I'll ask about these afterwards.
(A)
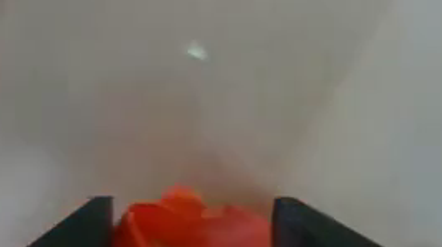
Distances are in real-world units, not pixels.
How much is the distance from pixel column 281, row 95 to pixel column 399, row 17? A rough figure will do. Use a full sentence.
In the real scene, pixel column 281, row 95 and pixel column 399, row 17 are separated by 31 mm, point to point.
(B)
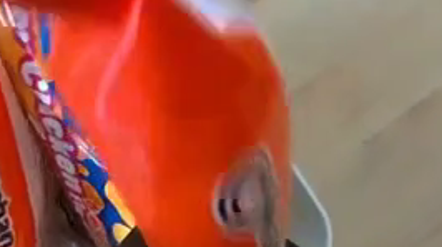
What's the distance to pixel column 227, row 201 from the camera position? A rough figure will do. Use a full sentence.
The range from the camera to pixel column 227, row 201 is 63 mm.
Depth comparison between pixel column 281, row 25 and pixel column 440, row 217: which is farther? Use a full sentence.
Measured from the camera, the farther of pixel column 281, row 25 and pixel column 440, row 217 is pixel column 440, row 217.
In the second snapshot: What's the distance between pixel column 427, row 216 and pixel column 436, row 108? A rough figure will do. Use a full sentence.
Pixel column 436, row 108 lies at a distance from pixel column 427, row 216 of about 56 mm.
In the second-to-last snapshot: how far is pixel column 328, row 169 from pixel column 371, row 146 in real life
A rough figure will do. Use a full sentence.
The direct distance between pixel column 371, row 146 and pixel column 328, row 169 works out to 12 mm.
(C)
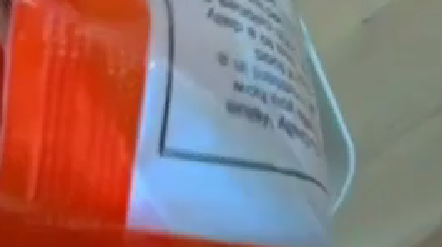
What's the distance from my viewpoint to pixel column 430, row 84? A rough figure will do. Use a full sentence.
The image puts pixel column 430, row 84 at a depth of 259 mm.
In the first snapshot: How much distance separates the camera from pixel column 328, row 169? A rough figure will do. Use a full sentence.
The camera sees pixel column 328, row 169 at a depth of 139 mm.
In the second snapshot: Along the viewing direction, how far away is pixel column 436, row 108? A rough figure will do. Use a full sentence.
The image puts pixel column 436, row 108 at a depth of 270 mm.
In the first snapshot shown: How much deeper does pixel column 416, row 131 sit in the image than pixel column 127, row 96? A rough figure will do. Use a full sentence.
Compared with pixel column 127, row 96, pixel column 416, row 131 is farther from the lens by 35 mm.
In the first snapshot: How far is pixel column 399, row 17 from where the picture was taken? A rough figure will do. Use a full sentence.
The camera is separated from pixel column 399, row 17 by 124 mm.
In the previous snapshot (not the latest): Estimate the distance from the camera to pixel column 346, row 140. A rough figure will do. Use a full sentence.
From where the picture was taken, pixel column 346, row 140 is about 260 mm away.
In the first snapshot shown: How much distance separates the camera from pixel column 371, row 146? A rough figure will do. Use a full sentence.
Pixel column 371, row 146 appears at a camera distance of 141 mm.
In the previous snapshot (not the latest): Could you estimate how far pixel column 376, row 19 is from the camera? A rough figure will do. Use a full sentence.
The camera is separated from pixel column 376, row 19 by 249 mm.
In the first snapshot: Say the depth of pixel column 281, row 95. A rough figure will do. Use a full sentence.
The camera sees pixel column 281, row 95 at a depth of 123 mm.
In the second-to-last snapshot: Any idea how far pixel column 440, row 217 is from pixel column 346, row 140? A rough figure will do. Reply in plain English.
Straight-line distance, pixel column 440, row 217 to pixel column 346, row 140: 71 mm.
